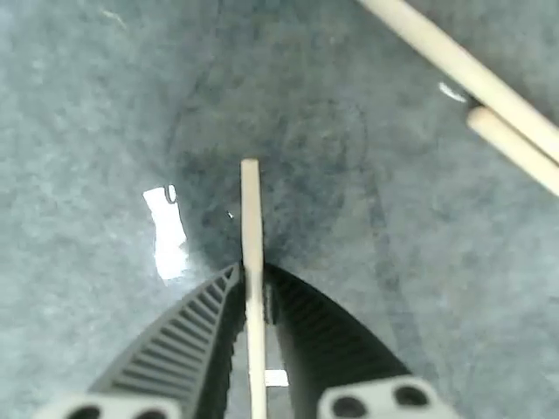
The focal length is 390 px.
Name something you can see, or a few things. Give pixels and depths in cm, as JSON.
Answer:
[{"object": "wooden chopstick", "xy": [251, 210], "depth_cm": 10.9}]

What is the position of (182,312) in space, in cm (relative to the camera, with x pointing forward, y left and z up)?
(10.1, 2.4, -2.6)

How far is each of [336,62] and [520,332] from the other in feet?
0.366

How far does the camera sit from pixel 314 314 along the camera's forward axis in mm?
103

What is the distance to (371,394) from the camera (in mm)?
74

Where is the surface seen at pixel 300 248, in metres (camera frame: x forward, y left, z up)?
(0.115, -0.007, -0.011)

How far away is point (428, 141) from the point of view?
101 millimetres

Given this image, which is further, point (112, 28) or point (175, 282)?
point (175, 282)

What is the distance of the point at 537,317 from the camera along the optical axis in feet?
0.432

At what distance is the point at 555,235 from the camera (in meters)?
0.116

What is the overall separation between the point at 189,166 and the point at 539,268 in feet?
0.358

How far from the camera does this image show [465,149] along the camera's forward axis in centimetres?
10.2

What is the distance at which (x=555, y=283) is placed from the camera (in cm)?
12.5

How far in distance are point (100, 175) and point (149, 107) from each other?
23 millimetres

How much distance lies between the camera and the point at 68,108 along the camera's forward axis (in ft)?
0.309

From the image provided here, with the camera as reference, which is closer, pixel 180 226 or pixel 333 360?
pixel 333 360

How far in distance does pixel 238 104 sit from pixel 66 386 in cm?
12.0
